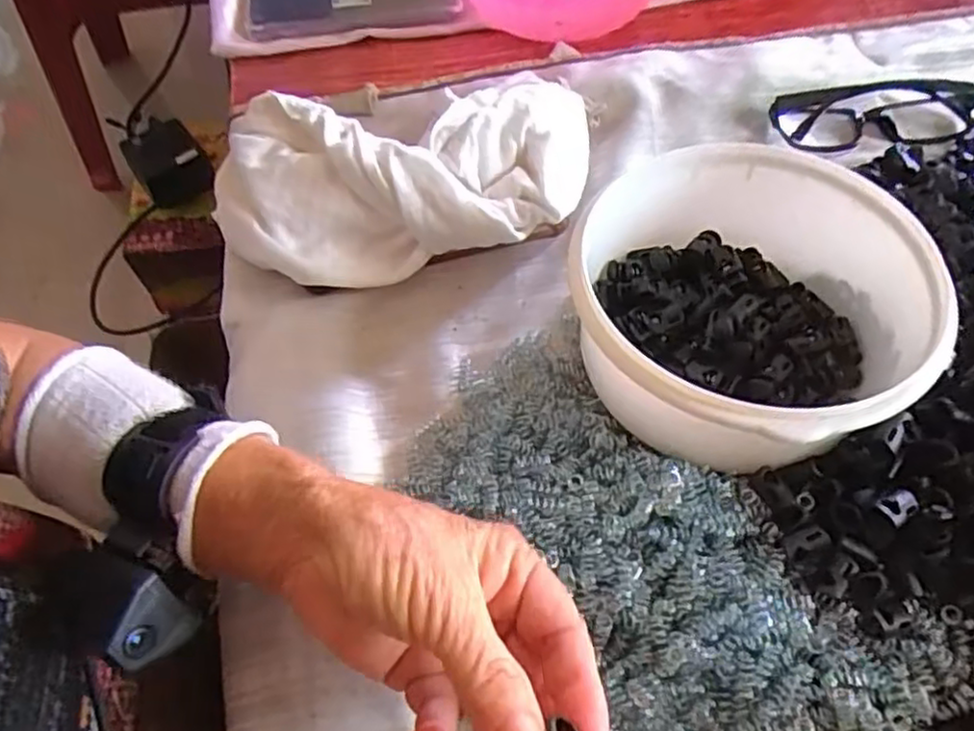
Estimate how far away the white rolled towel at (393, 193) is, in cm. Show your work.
Endpoints: (215, 195), (587, 178)
True span ≈ 21.8 cm
Span in the image = √((587 - 215)² + (195 - 178)²) = 372 px
Focal length ≈ 690 px
Depth = focal length × true span / span in the image = 690 × 21.8 / 372 = 40.4 cm
